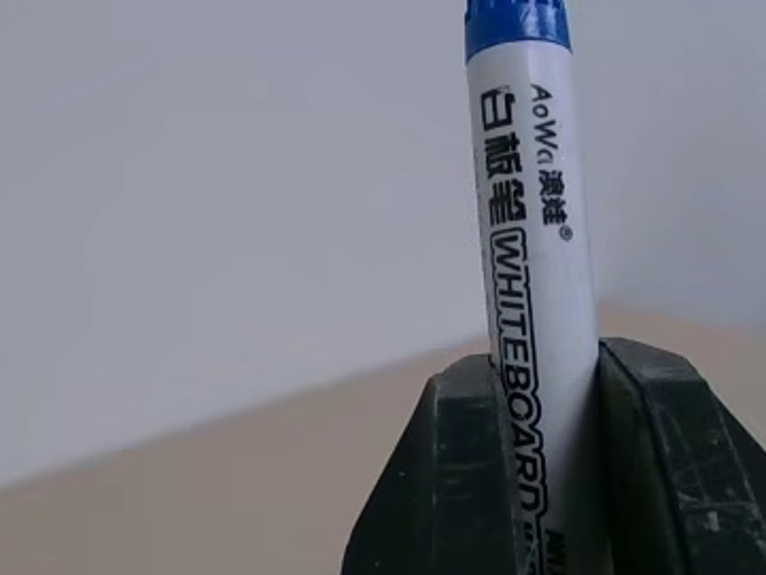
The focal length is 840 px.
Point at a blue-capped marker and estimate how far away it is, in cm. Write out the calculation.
Position in the image: (527, 151)
Edge pixels: (488, 301), (594, 291)
Apparent size = √((594 − 488)² + (301 − 291)²) = 106 px
Actual size ≈ 1.2 cm
Depth = focal length × actual size ÷ apparent size = 840 × 1.2 ÷ 106 = 9.5 cm
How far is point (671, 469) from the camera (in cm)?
6.9
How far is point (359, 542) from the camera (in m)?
0.07
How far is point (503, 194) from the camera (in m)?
0.10
